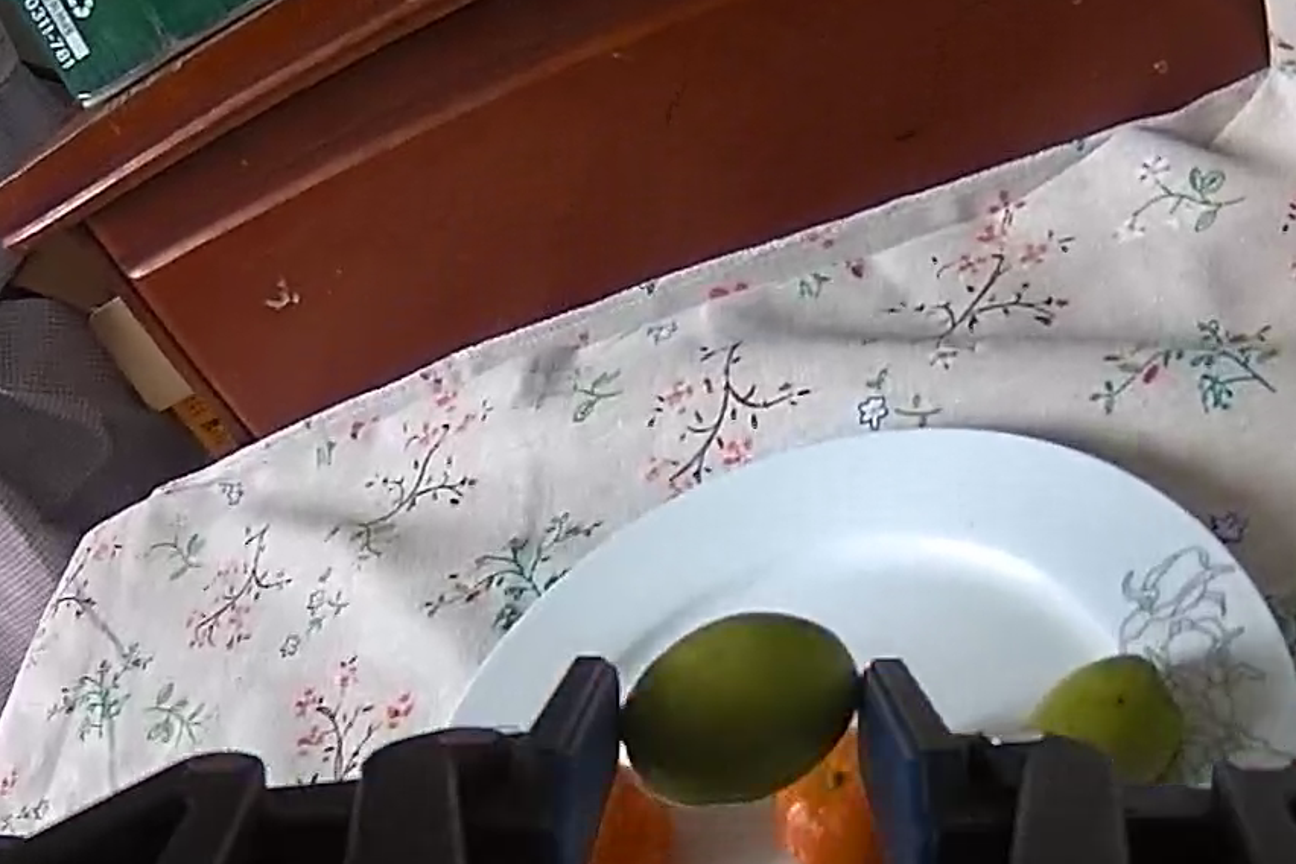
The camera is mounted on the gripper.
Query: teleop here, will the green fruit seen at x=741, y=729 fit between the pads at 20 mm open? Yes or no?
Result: No
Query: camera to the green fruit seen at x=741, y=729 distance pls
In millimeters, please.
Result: 133 mm
